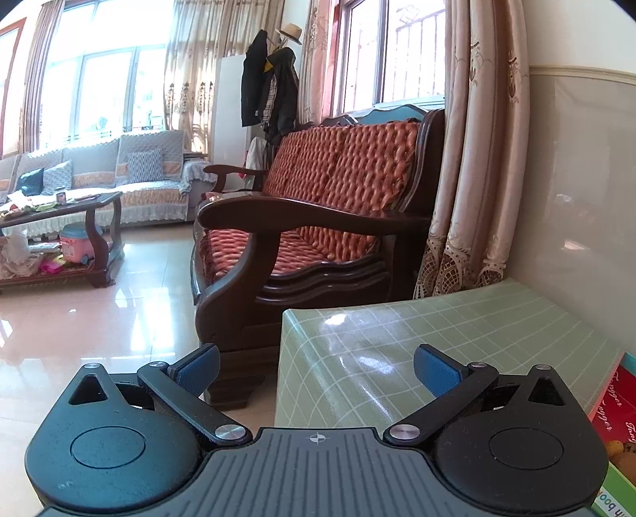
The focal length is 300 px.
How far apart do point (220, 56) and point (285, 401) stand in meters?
3.669

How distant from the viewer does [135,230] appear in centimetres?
218.1

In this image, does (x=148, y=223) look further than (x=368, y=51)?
Yes

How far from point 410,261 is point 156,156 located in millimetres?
2760

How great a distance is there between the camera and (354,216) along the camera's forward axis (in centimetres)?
66.1

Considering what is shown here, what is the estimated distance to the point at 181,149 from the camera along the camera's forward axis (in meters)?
2.696

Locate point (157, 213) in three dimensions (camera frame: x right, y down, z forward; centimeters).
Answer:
(-137.0, -52.5, 224.3)

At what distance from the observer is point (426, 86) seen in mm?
987

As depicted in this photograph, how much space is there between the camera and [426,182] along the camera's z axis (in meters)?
0.742

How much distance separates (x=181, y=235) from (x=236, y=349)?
1725 mm

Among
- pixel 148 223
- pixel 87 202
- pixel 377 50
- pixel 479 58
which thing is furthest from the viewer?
pixel 148 223

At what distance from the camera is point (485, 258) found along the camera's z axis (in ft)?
2.076

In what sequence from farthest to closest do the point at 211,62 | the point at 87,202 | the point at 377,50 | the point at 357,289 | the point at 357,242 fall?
the point at 211,62 > the point at 377,50 > the point at 87,202 > the point at 357,242 > the point at 357,289

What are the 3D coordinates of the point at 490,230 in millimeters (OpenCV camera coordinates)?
(413, -106, 614)

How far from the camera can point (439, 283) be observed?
26.47 inches

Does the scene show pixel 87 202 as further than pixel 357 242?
Yes

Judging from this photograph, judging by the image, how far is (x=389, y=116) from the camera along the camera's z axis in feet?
3.052

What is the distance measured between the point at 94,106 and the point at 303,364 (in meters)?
3.768

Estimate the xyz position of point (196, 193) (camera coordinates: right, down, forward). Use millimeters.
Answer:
(-981, -666, 2220)

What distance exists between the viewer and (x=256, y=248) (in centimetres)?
63.0

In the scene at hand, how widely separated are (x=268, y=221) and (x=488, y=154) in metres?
0.515

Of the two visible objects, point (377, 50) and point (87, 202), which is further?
point (377, 50)

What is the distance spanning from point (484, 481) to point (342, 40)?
81.80 inches
